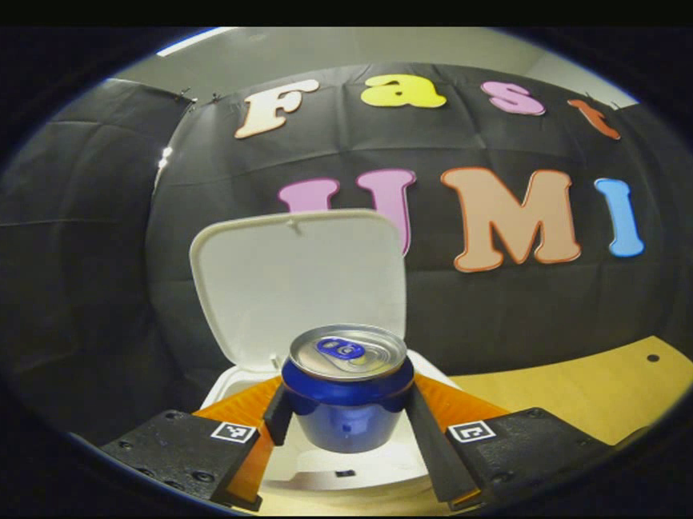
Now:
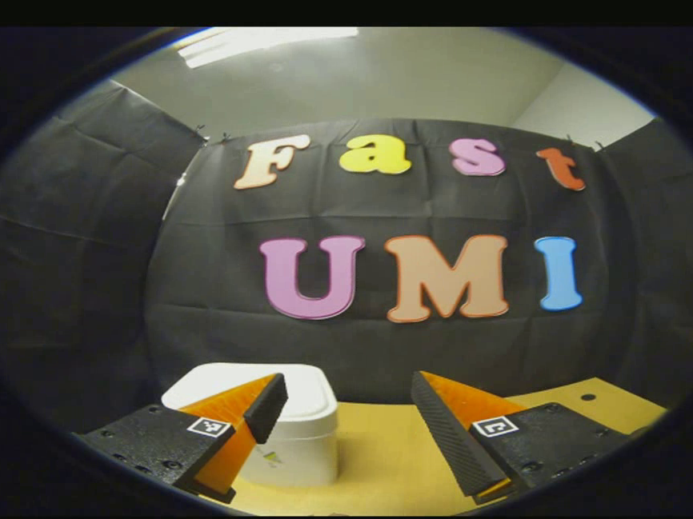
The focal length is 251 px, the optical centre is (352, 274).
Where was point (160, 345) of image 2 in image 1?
[176, 331]
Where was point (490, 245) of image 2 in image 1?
[555, 181]
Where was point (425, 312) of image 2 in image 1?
[497, 257]
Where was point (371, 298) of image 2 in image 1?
[431, 243]
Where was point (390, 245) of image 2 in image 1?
[447, 177]
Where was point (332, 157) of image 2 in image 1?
[351, 95]
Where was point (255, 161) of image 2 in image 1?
[256, 110]
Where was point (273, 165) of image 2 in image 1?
[279, 109]
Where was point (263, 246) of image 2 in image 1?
[283, 193]
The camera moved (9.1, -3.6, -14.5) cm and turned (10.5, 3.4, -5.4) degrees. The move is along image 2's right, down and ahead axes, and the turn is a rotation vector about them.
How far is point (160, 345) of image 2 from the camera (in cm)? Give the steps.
In image 1: (176, 331)
Lens distortion: too large to triangulate
Depth: about 68.0 cm
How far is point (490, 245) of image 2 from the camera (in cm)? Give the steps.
In image 1: (555, 181)
Lens distortion: too large to triangulate
Depth: about 62.0 cm
